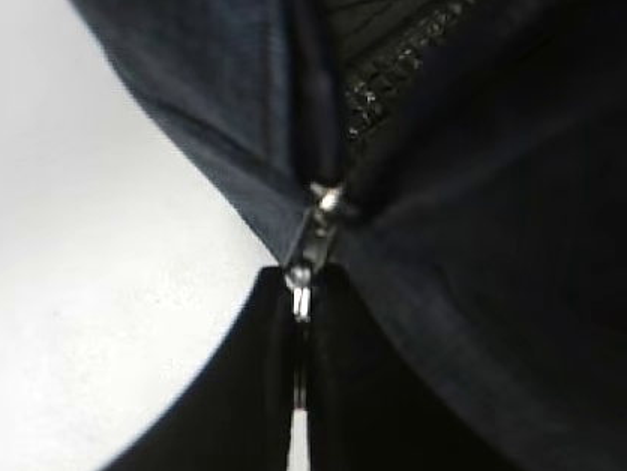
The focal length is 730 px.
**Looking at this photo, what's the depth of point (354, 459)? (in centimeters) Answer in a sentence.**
The distance between the lens and point (354, 459) is 7.1 centimeters.

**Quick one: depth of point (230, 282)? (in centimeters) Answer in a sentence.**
The estimated depth of point (230, 282) from the camera is 19.0 centimeters.

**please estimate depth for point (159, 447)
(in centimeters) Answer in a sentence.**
From the lens, point (159, 447) is about 7.3 centimeters away.

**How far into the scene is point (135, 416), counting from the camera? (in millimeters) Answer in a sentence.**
Point (135, 416) appears at a camera distance of 185 millimeters.

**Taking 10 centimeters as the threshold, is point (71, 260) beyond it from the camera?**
Yes.

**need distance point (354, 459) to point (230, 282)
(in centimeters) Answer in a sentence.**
Going straight from point (354, 459) to point (230, 282) covers 12.2 centimeters.

